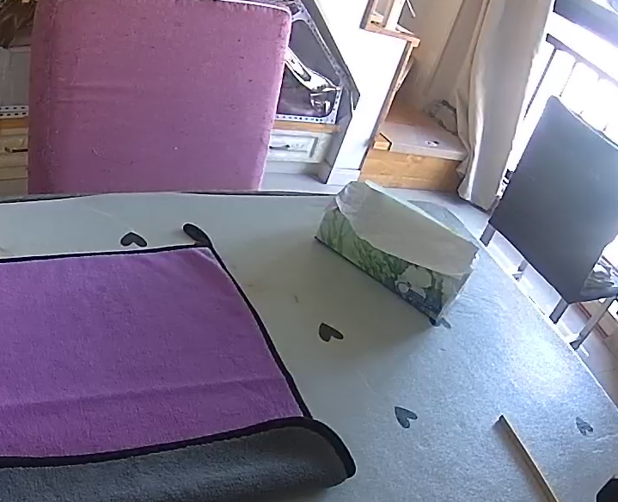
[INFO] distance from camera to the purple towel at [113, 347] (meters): 0.53
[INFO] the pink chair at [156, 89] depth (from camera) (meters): 1.78
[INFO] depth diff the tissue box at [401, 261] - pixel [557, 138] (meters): -1.01
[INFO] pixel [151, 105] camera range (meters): 1.79
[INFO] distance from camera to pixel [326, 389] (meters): 0.58
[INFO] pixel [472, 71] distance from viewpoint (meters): 2.93
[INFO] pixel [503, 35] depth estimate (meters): 2.83
